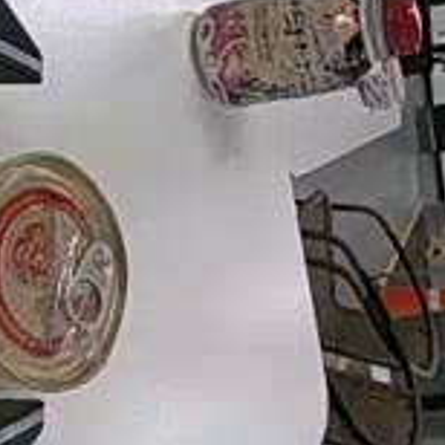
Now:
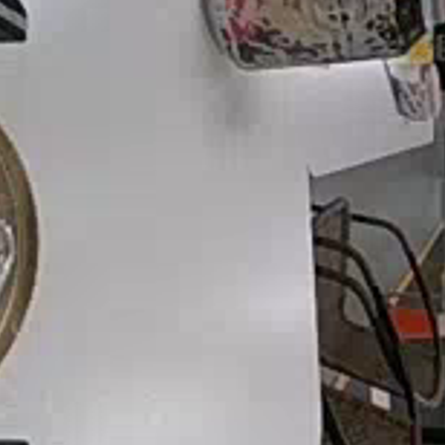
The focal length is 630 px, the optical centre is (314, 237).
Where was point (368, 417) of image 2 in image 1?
[370, 393]
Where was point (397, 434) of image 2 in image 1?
[399, 405]
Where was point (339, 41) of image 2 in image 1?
[305, 82]
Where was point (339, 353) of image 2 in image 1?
[336, 337]
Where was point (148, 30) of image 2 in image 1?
[160, 95]
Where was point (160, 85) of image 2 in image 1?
[172, 134]
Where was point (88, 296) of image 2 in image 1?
[145, 300]
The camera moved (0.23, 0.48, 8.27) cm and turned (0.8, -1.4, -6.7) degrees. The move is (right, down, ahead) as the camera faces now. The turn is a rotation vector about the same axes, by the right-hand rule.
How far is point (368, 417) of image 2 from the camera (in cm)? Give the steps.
Match in image 1: (370, 393)
Lens distortion: small
Corrected for the turn = (370, 393) rotated by (-0.8, 1.4, 6.7) degrees = (367, 409)
Shift in y = 409 - 417 = -8 px, too small to triangulate
Estimated depth ≈ 136.0 cm
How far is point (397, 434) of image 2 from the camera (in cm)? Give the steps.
Match in image 1: (399, 405)
Lens distortion: small
Corrected for the turn = (399, 405) rotated by (-0.8, 1.4, 6.7) degrees = (394, 425)
Shift in y = 425 - 434 = -9 px, too small to triangulate
Estimated depth ≈ 133.4 cm
